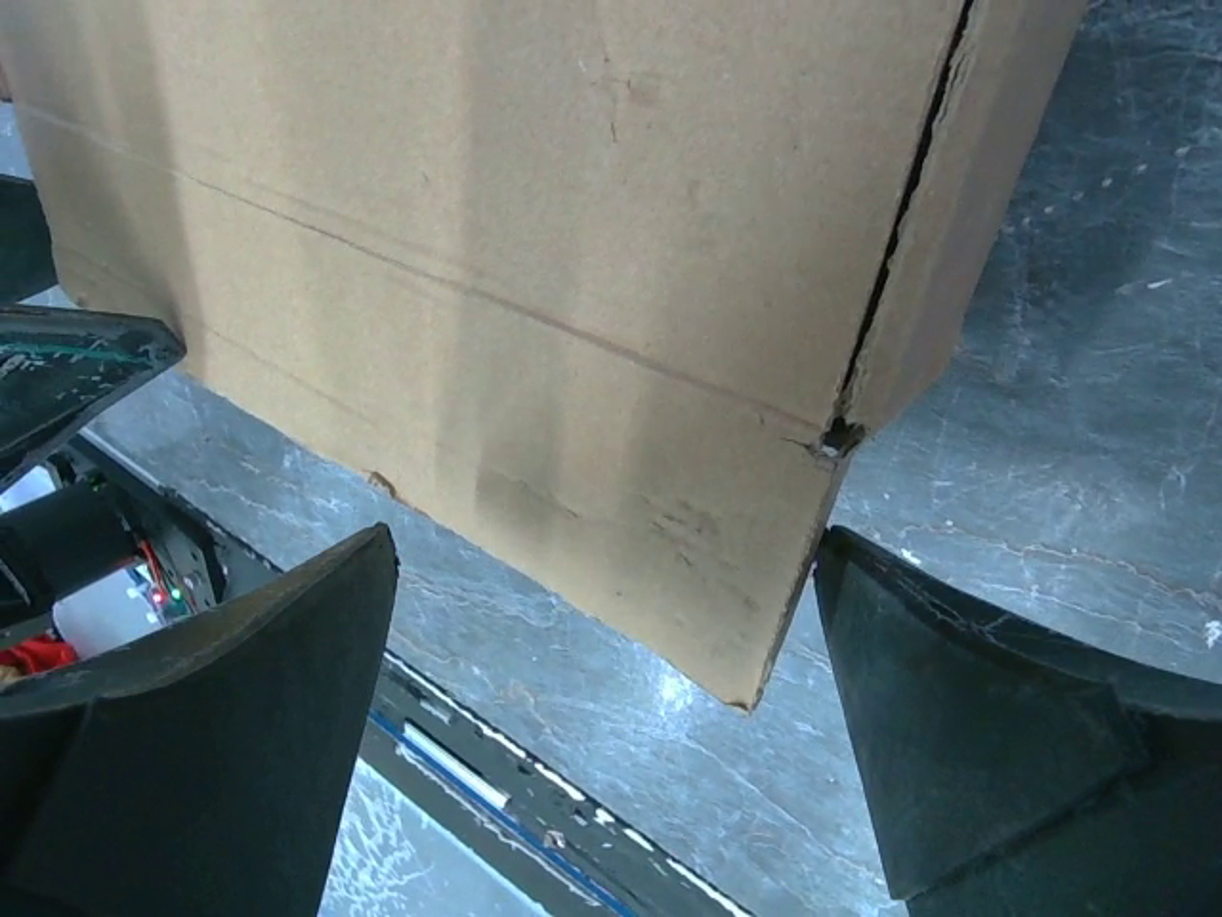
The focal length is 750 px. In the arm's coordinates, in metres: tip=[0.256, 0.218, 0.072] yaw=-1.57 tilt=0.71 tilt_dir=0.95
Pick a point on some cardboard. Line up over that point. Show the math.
Cardboard: at (587, 272)
Spot straight below the gripper: (601, 545)
Offset right in the picture ≈ 0.002 m
Offset up in the picture ≈ 0.056 m
Picture right, in the arm's axes = (cos(yaw), sin(yaw)) = (cos(-1.57), sin(-1.57)) = (0.001, -1.000)
Picture up, in the arm's axes = (-sin(yaw), cos(yaw)) = (1.000, 0.001)
Move = offset right × picture right + offset up × picture up = 0.002 × (0.001, -1.000) + 0.056 × (1.000, 0.001) = (0.056, -0.002) m
New position = tip + move = (0.256, 0.218) + (0.056, -0.002) = (0.312, 0.216) m
Distance to move = √(0.056² + (-0.002)²) = 0.056 m
Lined up before moving (within 0.02 m)? 0.056 ≥ 0.02, so no
